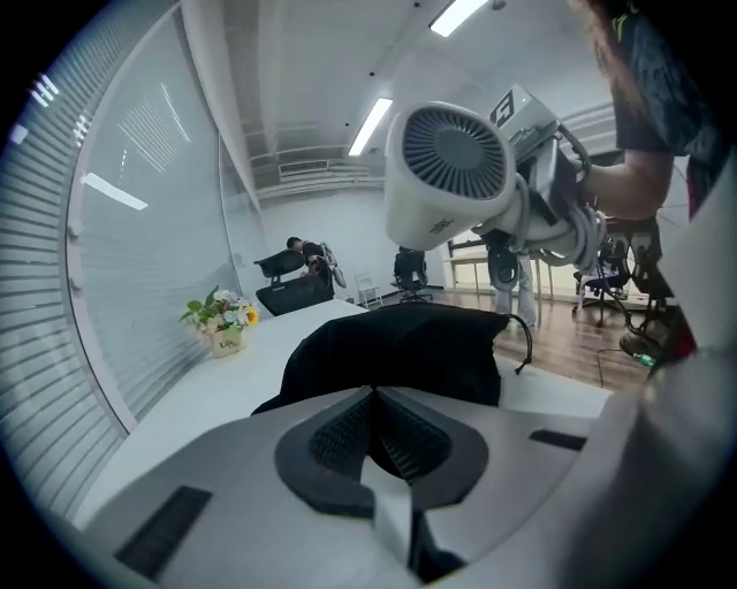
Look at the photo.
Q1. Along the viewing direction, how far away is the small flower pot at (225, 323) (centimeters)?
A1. It's 40.1cm away.

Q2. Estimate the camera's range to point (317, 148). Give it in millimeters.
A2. Somewhere near 2483mm.

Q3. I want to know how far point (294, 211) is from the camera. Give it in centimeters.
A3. About 314.2cm from the camera.

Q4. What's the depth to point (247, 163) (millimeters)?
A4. 1939mm or so.

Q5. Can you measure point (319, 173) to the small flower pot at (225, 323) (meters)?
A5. Estimated: 3.429m.

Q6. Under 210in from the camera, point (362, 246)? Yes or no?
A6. yes

